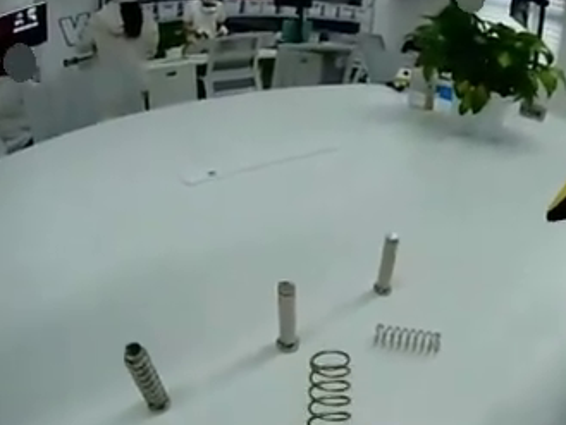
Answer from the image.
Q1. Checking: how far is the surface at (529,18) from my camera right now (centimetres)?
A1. 171.0 centimetres.

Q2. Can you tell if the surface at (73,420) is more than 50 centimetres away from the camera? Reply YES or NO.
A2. NO.

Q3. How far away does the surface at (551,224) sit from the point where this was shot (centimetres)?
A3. 43.1 centimetres.

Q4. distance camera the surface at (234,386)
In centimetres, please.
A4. 22.9 centimetres.

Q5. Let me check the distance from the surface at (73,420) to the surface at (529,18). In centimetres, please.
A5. 268.1 centimetres.

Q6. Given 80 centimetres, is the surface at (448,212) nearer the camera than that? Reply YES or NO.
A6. YES.

